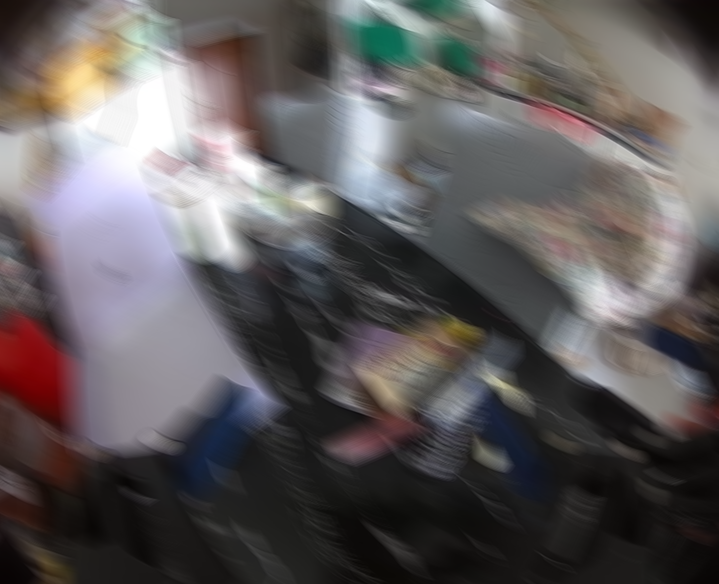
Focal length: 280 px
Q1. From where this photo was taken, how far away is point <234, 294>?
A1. 34.9 cm

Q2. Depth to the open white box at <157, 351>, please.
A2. 28.0 cm

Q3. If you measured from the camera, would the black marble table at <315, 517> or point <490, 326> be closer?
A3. the black marble table at <315, 517>

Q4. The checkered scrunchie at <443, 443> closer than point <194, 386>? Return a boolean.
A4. true

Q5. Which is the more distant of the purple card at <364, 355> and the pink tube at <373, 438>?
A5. the purple card

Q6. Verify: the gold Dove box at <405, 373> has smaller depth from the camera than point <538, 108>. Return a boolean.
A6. true

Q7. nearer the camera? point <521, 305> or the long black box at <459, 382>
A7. the long black box at <459, 382>

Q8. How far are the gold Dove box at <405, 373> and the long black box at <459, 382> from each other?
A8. 4.3 cm

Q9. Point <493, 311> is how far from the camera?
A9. 31.7 cm

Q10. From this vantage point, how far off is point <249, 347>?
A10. 29.1 cm

